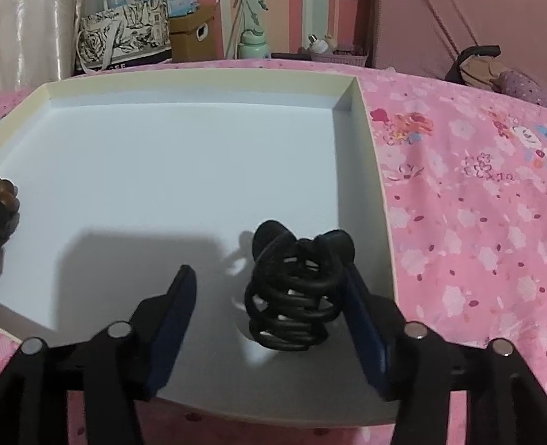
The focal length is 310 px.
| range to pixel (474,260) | 15 cm. |
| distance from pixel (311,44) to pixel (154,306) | 106 cm. |
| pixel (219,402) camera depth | 11 cm. |
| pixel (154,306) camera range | 9 cm. |
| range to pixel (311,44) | 94 cm. |
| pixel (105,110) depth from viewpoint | 26 cm. |
